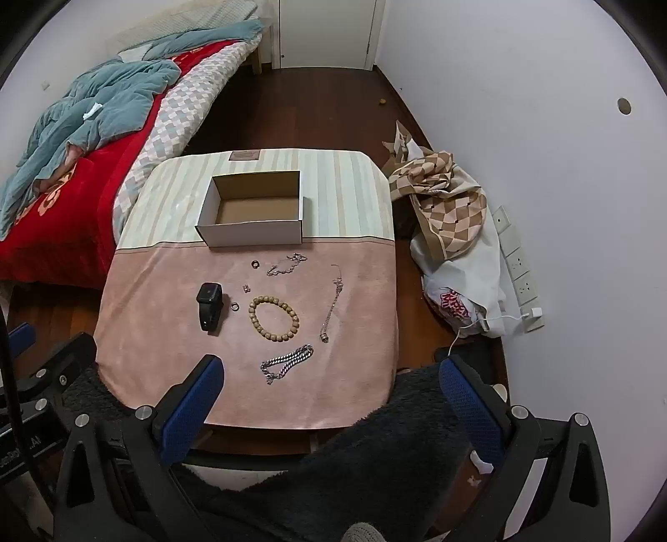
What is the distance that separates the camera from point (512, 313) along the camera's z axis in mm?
733

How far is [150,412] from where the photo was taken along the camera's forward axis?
0.062 metres

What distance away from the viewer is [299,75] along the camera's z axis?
1.677m

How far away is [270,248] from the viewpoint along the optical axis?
0.454 m

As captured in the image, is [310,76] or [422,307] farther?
[310,76]

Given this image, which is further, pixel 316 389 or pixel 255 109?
pixel 255 109

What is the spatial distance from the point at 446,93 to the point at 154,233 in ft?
4.484

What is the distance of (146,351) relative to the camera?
1.169ft

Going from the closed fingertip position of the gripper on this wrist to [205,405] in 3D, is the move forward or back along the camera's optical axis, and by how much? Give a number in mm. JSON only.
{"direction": "back", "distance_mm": 44}

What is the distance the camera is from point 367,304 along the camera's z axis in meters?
0.427

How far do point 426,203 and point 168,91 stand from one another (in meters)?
1.148

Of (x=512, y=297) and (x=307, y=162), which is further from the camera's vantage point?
(x=512, y=297)

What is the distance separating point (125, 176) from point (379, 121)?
149.2 cm

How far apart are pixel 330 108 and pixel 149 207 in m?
1.444

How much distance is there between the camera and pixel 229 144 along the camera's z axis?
1224 mm

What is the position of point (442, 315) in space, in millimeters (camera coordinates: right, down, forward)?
(382, 111, 826)

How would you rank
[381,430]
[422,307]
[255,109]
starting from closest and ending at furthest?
[381,430]
[422,307]
[255,109]

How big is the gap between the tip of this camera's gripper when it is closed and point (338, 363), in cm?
27.0

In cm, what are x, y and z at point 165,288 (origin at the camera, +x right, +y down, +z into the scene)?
(-30.7, 1.0, 40.5)

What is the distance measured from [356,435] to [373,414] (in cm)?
3.9

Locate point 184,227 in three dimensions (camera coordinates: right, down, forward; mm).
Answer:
(-304, -116, 459)

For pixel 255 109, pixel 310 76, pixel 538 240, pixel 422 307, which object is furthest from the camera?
pixel 310 76

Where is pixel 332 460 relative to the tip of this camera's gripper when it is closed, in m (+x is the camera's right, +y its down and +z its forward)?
(-0.001, 0.188, 0.141)

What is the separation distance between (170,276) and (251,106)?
5.207 feet

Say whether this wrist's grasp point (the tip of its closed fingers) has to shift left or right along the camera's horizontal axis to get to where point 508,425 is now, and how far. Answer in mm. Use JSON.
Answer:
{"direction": "right", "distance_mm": 55}

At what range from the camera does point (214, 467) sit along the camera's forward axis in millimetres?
309

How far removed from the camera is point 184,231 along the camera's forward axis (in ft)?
1.493
